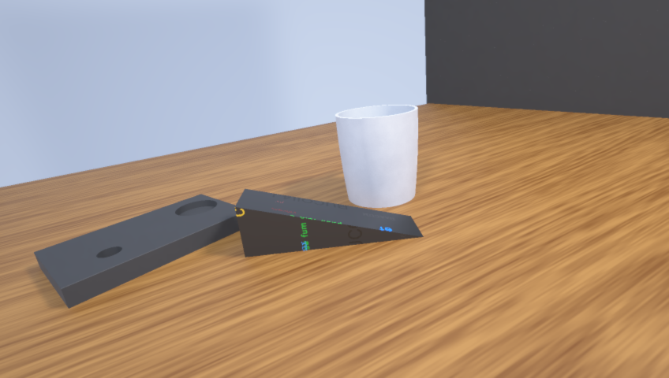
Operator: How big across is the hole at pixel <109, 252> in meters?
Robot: 0.021 meters
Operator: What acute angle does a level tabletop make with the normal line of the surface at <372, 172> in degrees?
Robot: 4 deg
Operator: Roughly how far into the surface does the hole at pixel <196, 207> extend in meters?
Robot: 0.008 meters
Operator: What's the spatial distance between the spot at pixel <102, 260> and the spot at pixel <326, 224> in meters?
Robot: 0.198 meters
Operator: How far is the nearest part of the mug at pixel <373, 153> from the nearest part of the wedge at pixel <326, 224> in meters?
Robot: 0.030 meters
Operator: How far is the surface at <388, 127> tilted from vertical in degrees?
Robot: 1 deg
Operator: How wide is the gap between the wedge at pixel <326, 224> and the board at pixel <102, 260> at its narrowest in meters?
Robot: 0.020 meters
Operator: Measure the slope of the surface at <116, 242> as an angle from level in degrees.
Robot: 1 deg
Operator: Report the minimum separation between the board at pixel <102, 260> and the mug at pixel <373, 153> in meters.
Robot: 0.116 meters
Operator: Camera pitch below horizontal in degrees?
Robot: 19 deg
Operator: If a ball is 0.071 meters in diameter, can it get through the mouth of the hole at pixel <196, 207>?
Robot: nope
